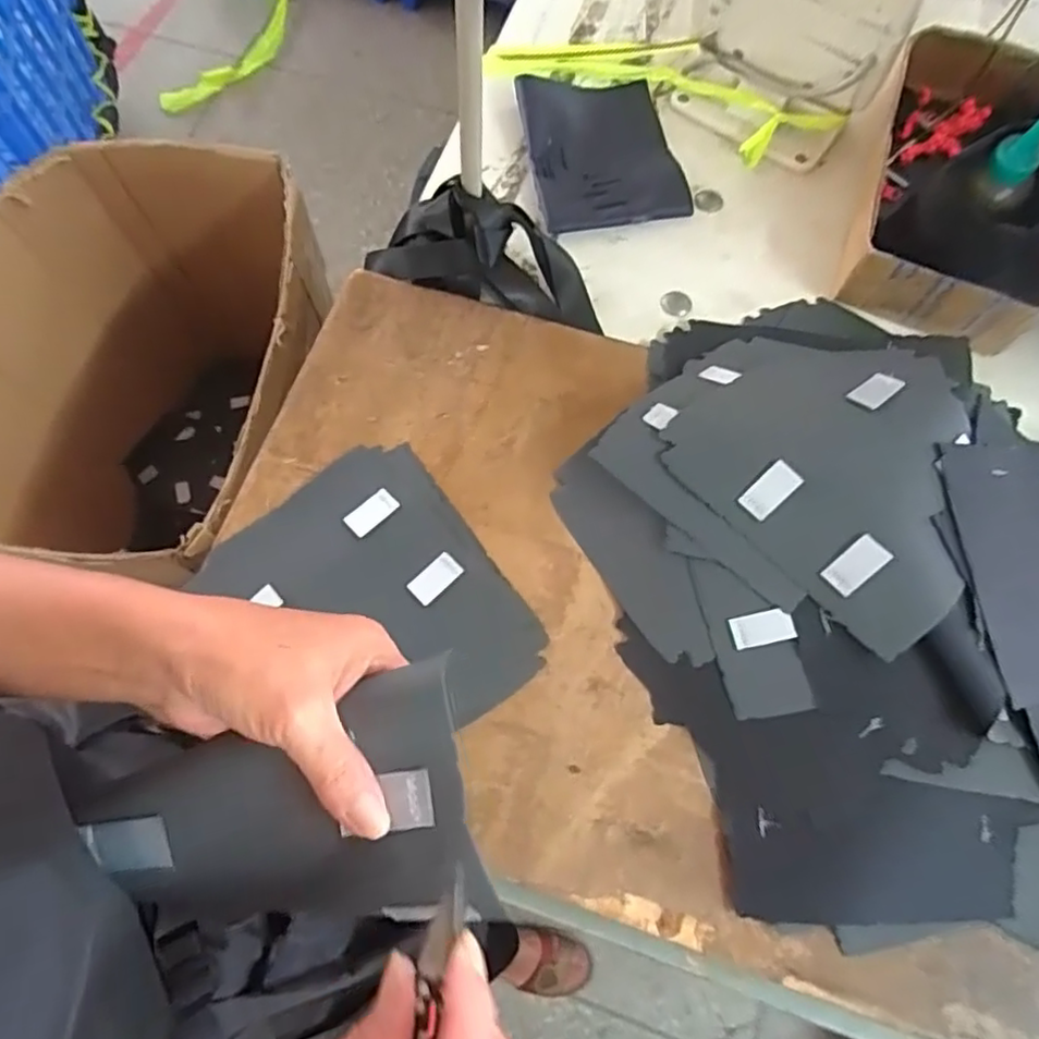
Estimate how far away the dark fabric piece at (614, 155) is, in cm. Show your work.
Endpoints: (516, 79), (693, 212)
True size: about 19.4 cm
Size in pixels = sqrt((693 - 516)^2 + (212 - 79)^2) = 221 px
Focal length: about 690 px
Distance = focal length * true size / size in pixels = 690 * 19.4 / 221 = 60.6 cm
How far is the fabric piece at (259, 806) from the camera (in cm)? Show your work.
Endpoints: (67, 790), (464, 790)
True size: about 15.6 cm
Size in pixels = 464 - 67 = 397 px
Distance = focal length * true size / size in pixels = 690 * 15.6 / 397 = 27.1 cm
